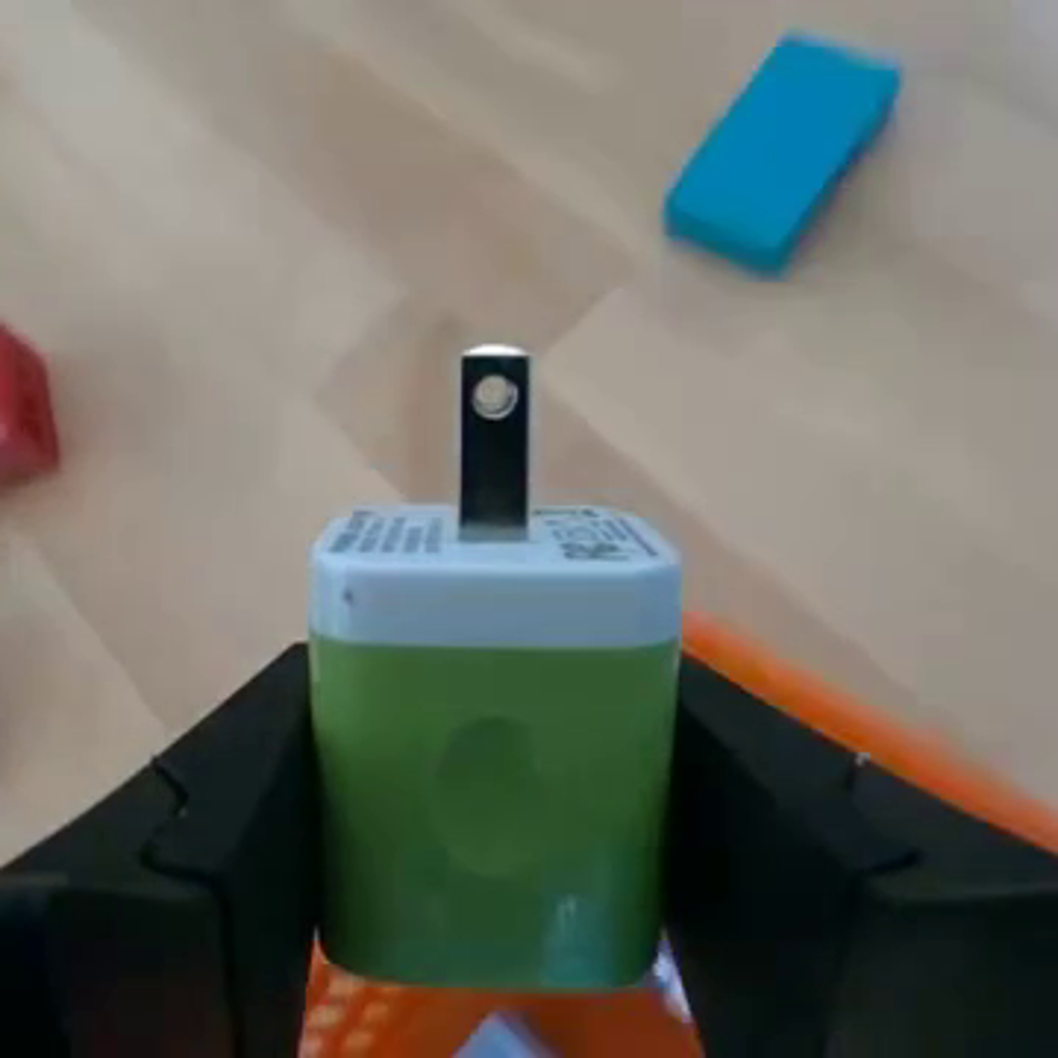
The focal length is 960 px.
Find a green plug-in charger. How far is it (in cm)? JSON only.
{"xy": [495, 606], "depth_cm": 7.8}
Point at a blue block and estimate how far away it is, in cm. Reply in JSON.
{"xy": [806, 116], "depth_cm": 25.1}
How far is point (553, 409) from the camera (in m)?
0.262
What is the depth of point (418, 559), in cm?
8.0
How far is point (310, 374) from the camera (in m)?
0.289
